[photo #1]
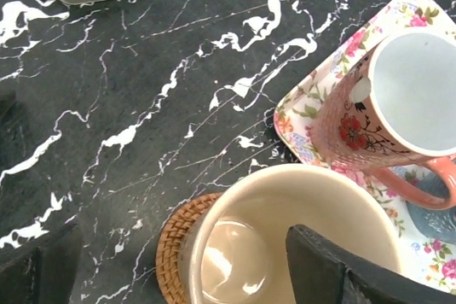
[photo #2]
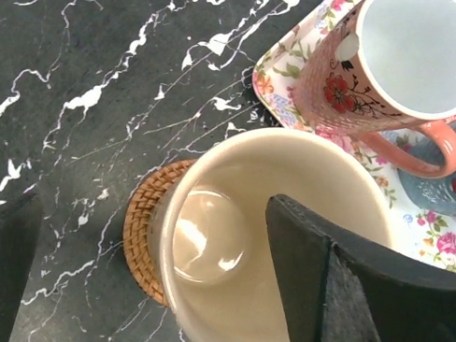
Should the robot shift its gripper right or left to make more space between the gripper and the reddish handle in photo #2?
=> left
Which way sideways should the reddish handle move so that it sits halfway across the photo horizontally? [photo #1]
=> left
